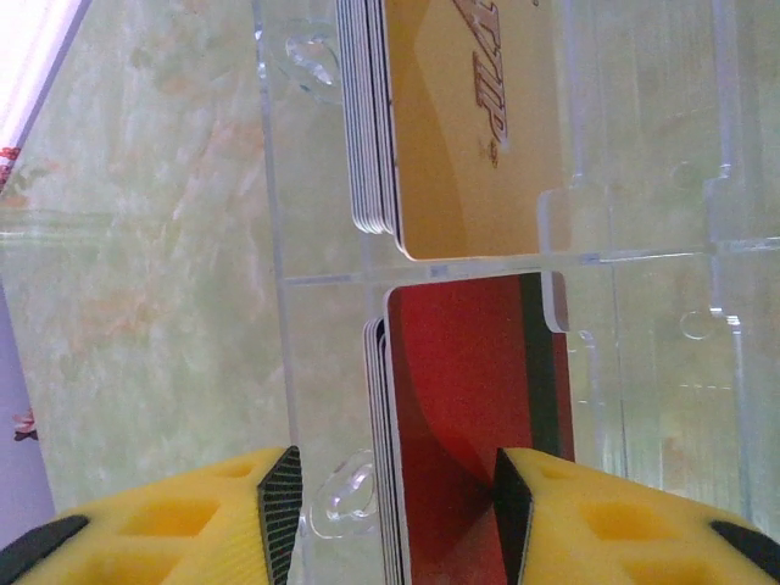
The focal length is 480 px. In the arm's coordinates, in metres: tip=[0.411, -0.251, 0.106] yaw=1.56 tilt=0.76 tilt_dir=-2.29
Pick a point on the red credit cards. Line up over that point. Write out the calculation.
Red credit cards: at (457, 404)
Spot straight below the gripper: (546, 370)
Gap right in the picture ≈ 0.014 m (as if seen from straight overhead; perspective puts the point's pixel left of the landing spot)
Gap up in the picture ≈ 0.010 m (as if seen from straight overhead; perspective puts the point's pixel below the landing spot)
Picture right, in the arm's axes = (cos(yaw), sin(yaw)) = (cos(1.56), sin(1.56)) = (0.011, 1.000)
Picture up, in the arm's axes = (-sin(yaw), cos(yaw)) = (-1.000, 0.011)
Move = gap right × picture right + gap up × picture up = 0.014 × (0.011, 1.000) + 0.010 × (-1.000, 0.011) = (-0.010, 0.014) m
Goal = tip + move = (0.411, -0.251) + (-0.010, 0.014) = (0.401, -0.237) m
Length of the move = √((-0.010)² + 0.014²) = 0.017 m
Lined up to begin with (within 0.02 m)? 0.017 < 0.02, so yes
